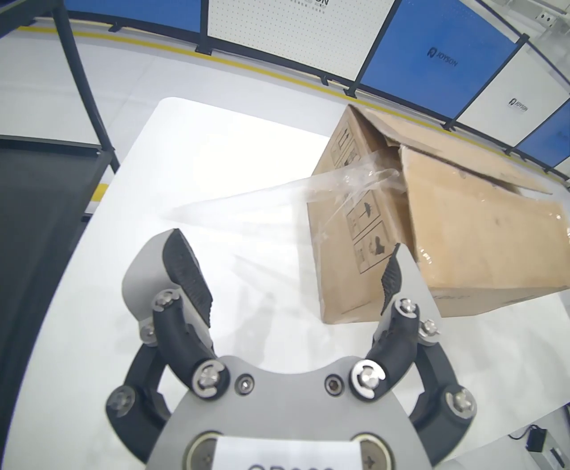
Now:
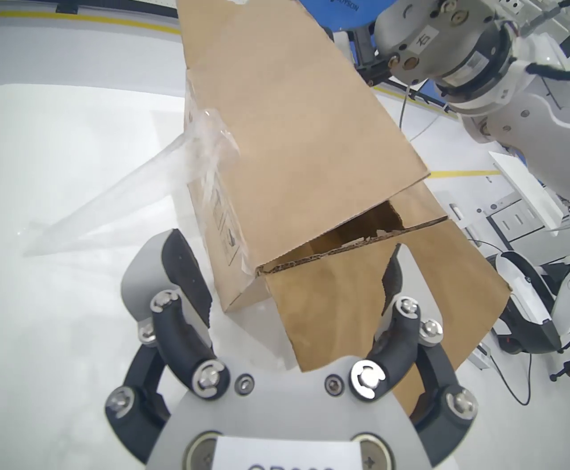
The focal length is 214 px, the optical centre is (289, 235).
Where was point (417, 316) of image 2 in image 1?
on the gripper
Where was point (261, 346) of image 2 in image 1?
hidden
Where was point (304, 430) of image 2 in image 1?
on the gripper
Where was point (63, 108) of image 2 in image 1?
[220, 124]
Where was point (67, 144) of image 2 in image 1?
[220, 151]
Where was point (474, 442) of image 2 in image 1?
out of view
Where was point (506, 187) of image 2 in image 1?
out of view
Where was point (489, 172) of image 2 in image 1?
out of view
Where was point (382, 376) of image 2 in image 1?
on the gripper
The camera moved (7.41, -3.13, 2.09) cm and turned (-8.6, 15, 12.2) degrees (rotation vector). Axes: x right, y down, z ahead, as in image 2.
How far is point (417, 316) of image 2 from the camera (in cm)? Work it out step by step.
Same point in image 1: it moves with the camera, so can't triangulate
Depth ≈ 7.9 cm
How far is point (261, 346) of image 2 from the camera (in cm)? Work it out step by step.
Same point in image 1: hidden, so can't triangulate
Depth ≈ 26.9 cm
